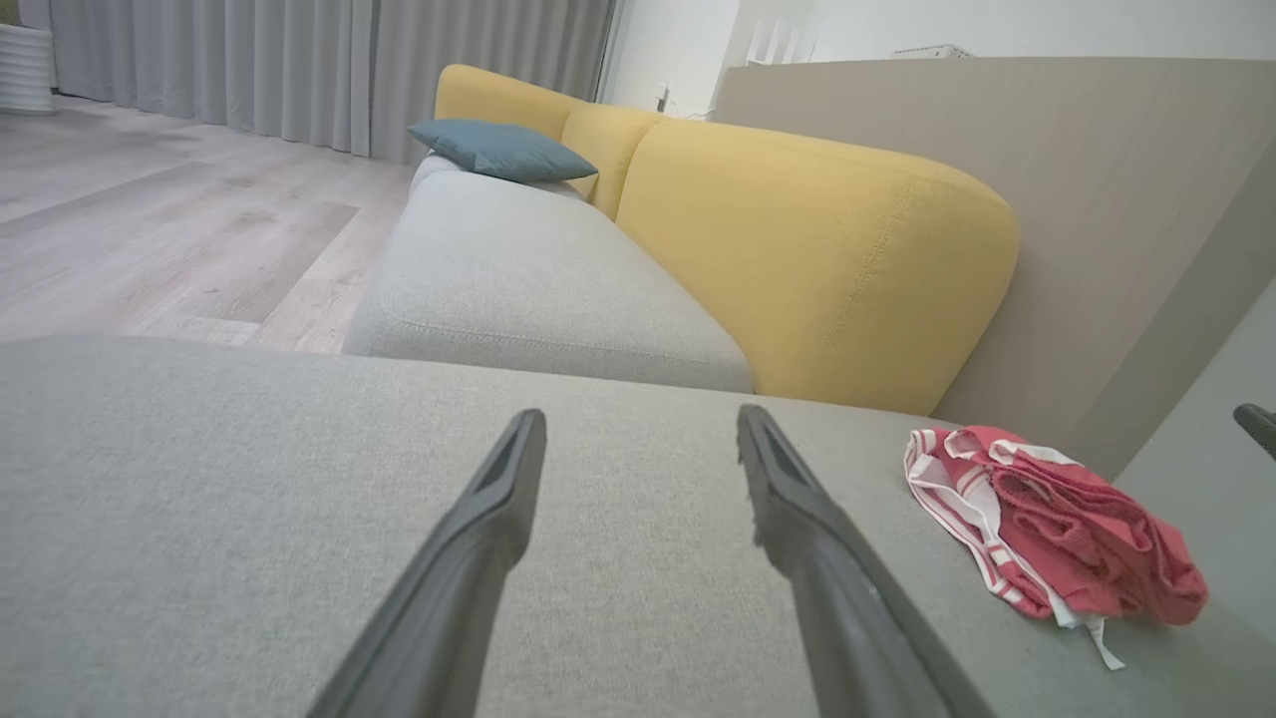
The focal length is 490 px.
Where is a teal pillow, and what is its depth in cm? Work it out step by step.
Pixel: (511, 153)
Edge pixels: (408, 128), (596, 172)
Apparent span = sqrt((596 - 408)**2 + (172 - 128)**2) = 193 px
Physical span ~ 66.5 cm
Depth = focal length * physical span / apparent span = 490 * 66.5 / 193 = 168.8 cm
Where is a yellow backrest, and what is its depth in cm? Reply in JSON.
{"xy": [839, 245], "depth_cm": 68.1}
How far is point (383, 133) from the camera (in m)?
3.138
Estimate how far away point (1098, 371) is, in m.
0.645
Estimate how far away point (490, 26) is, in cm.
304.4
